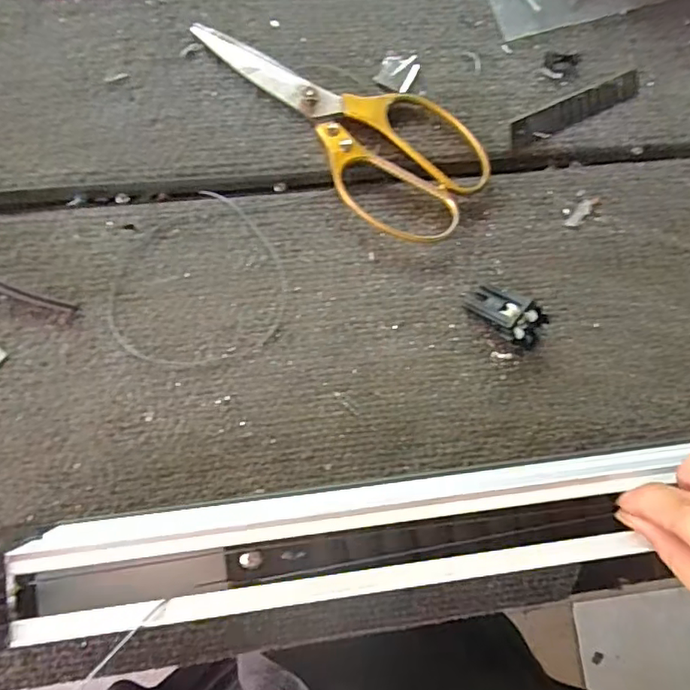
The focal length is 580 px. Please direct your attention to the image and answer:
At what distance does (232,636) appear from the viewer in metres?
0.31

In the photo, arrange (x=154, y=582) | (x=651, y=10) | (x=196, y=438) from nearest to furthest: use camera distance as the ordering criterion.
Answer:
(x=154, y=582) → (x=196, y=438) → (x=651, y=10)

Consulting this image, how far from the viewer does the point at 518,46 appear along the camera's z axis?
14.72 inches

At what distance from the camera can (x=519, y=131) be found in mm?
364

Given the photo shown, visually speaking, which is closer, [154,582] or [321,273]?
[154,582]

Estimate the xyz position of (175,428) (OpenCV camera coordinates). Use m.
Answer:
(-0.094, 0.046, 0.318)

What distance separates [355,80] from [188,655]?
34.3 cm

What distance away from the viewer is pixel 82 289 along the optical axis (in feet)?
1.06

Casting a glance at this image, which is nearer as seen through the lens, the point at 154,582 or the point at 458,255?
the point at 154,582

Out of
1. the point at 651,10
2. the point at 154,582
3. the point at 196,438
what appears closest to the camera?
the point at 154,582

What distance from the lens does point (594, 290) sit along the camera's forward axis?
0.35 m

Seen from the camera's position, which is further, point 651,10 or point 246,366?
point 651,10

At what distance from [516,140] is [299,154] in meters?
0.14

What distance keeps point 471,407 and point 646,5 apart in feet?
0.97

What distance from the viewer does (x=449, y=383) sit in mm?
337

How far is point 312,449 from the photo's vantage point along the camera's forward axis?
325 mm

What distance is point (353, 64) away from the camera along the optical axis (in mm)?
359

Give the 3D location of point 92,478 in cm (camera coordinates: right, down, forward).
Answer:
(-13.6, 7.2, 31.0)

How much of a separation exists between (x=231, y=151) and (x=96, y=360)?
143 mm

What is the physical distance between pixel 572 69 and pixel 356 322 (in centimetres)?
22.0

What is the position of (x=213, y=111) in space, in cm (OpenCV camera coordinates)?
(-7.9, -14.0, 34.5)

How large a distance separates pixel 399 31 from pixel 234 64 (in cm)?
10.8

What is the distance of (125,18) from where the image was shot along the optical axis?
349 millimetres
